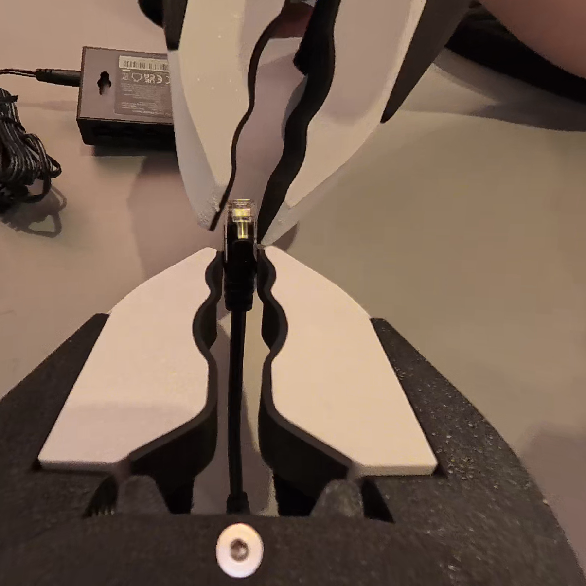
(1) Who's farther from the camera here, the spot at <132, 356> or the spot at <185, 219>?
Solution: spot at <185, 219>
(2) Who's farther from the camera here, the spot at <340, 222> or the spot at <360, 356>?
Solution: spot at <340, 222>
(3) Estimate the distance between the camera and the spot at <253, 115>. Report lengths in millimetres.
Solution: 258
(4) What distance is the spot at <401, 196> from the camera at, in millimetres?
Solution: 264
(5) What's the range from the camera to the spot at <442, 243>, in millimetres?
Solution: 260
